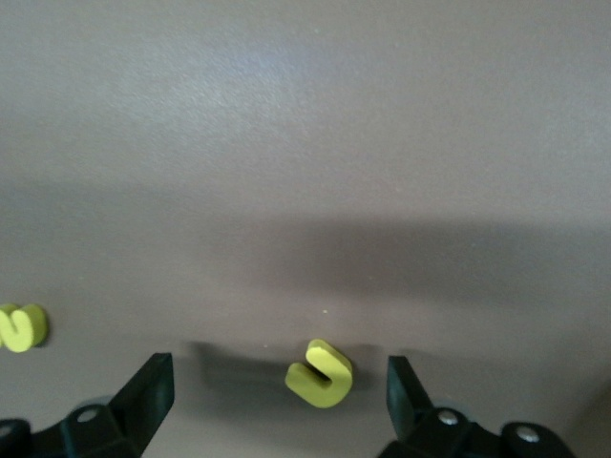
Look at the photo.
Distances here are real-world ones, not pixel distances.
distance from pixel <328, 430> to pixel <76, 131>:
0.170 m
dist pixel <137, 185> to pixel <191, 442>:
0.121 m
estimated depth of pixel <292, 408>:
0.164 m
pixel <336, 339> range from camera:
0.158 m
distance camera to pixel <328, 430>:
0.164 m
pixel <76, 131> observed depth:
0.155 m
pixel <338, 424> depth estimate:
0.163 m
